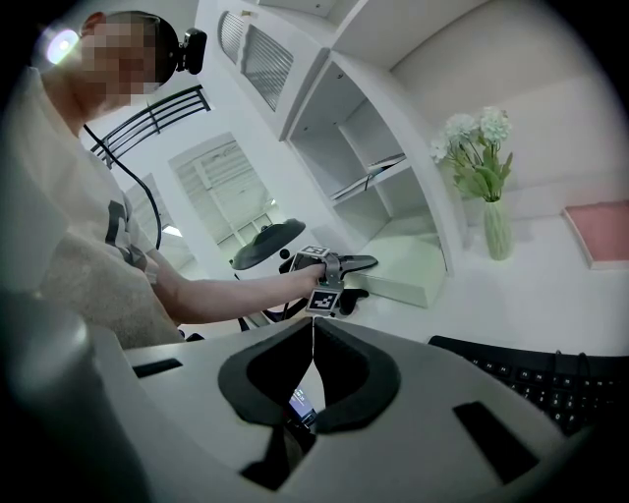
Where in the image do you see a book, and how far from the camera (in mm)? (418,271), 254 millimetres
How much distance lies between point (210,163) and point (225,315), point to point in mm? 2686 millimetres.
